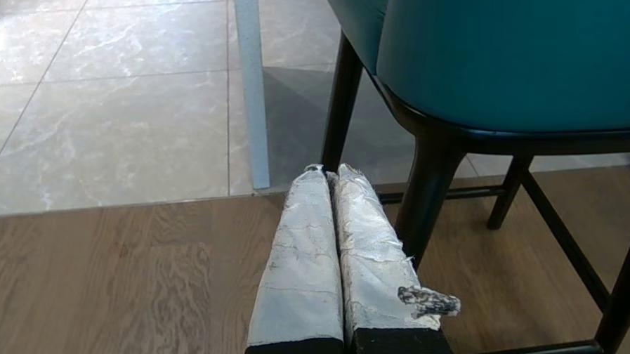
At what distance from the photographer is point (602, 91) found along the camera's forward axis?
12.63 inches

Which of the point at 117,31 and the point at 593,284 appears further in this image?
the point at 117,31

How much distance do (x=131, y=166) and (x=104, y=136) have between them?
15.8 centimetres

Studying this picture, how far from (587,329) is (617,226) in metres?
0.302

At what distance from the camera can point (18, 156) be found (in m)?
1.123

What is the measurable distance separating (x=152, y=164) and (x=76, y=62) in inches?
24.79

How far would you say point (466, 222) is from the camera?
1.020m

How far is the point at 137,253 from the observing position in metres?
0.919

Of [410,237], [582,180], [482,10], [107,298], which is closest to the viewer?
[482,10]

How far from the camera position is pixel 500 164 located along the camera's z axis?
116.7 centimetres

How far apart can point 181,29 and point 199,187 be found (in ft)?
2.835

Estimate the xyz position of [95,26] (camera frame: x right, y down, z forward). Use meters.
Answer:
(-0.822, -0.562, 1.695)

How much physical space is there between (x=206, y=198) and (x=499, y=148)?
78.9 centimetres

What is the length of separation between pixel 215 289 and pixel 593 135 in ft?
2.279

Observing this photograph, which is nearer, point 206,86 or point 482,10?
point 482,10

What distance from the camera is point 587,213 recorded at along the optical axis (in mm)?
1053

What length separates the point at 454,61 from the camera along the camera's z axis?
312mm

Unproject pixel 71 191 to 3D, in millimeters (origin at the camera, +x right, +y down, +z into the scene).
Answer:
(-575, 34, 1042)

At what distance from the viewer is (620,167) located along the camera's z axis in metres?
1.178

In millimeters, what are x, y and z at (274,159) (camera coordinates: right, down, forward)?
(-105, -42, 1152)

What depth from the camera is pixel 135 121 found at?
1.257 metres

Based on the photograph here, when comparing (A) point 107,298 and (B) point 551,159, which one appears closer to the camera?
(A) point 107,298

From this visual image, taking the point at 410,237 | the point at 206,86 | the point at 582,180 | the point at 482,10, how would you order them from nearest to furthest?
the point at 482,10
the point at 410,237
the point at 582,180
the point at 206,86
